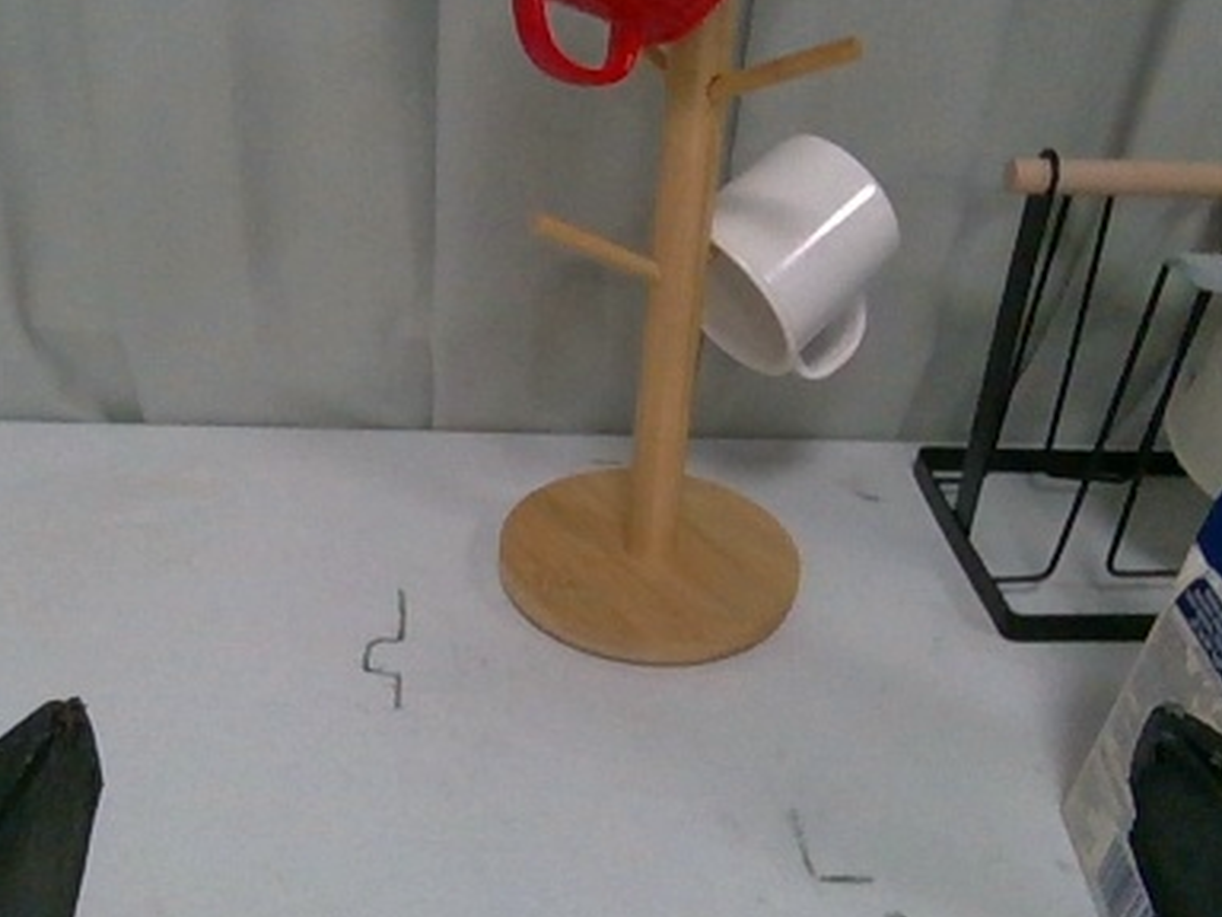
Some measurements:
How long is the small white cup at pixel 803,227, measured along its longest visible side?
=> It's 3.5 in long.
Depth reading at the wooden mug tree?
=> Somewhere near 20.6 in.
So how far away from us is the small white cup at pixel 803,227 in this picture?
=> It's 18.3 in away.
